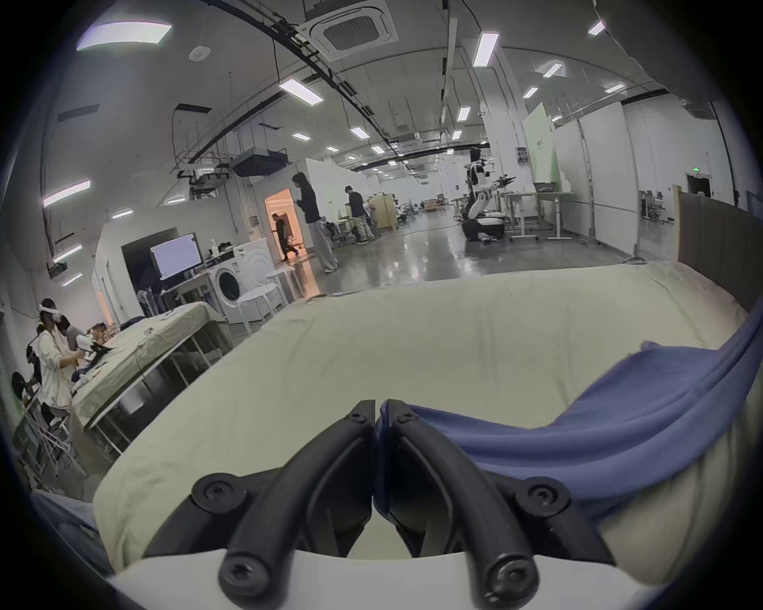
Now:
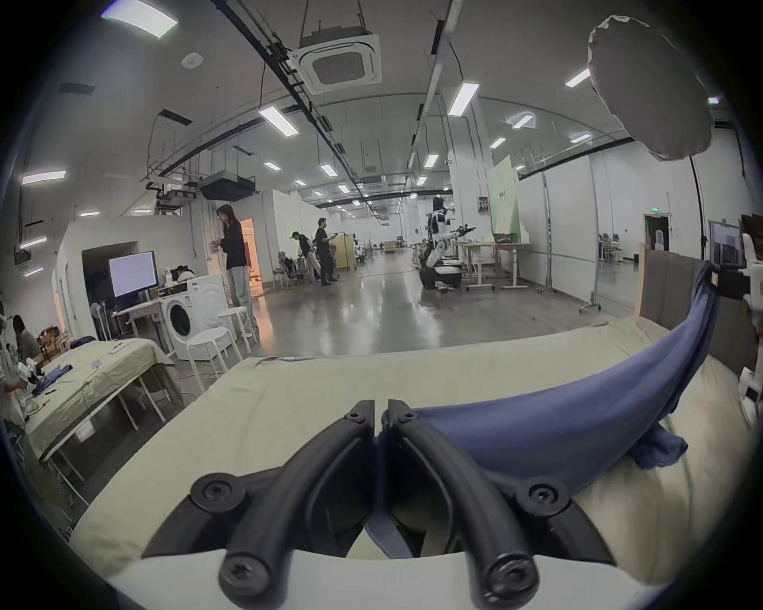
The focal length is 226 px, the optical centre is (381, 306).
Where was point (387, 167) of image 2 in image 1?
[420, 124]
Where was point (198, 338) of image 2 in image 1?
[249, 295]
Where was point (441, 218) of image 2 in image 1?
[480, 169]
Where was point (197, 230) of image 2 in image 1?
[235, 207]
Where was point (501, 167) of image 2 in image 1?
[535, 115]
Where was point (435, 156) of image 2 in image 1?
[467, 109]
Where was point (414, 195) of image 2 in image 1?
[451, 151]
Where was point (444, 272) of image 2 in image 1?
[486, 223]
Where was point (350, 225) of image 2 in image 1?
[388, 186]
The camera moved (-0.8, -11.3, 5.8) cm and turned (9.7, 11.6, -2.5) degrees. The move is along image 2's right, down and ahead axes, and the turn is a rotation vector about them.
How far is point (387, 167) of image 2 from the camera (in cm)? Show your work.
Match in image 1: (420, 124)
Lens distortion: too large to triangulate
Estimated depth ≈ 738.4 cm
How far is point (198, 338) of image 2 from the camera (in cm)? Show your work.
Match in image 1: (249, 295)
Lens distortion: too large to triangulate
Estimated depth ≈ 121.2 cm
